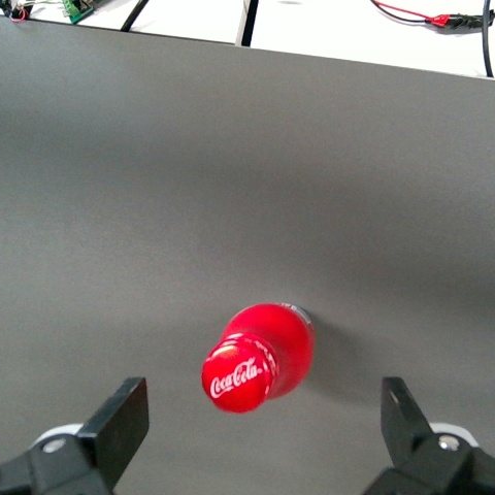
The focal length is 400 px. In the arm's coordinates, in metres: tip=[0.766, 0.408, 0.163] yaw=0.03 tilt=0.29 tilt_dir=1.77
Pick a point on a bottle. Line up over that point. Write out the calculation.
Bottle: at (257, 359)
Where the gripper would land: (260, 384)
Error right in the picture ~ 0.000 m
Error up in the picture ~ 0.011 m
Picture right, in the arm's axes = (cos(yaw), sin(yaw)) = (cos(0.03), sin(0.03)) = (1.000, 0.030)
Picture up, in the arm's axes = (-sin(yaw), cos(yaw)) = (-0.030, 1.000)
Move = error right * picture right + error up * picture up = 0.000 * (1.000, 0.030) + 0.011 * (-0.030, 1.000) = (0.000, 0.011) m
New position = tip + move = (0.766, 0.408) + (0.000, 0.011) = (0.766, 0.419) m
Length of the move = sqrt(0.000**2 + 0.011**2) = 0.011 m
Lined up before moving (within 0.02 m)? 0.011 < 0.02, so yes
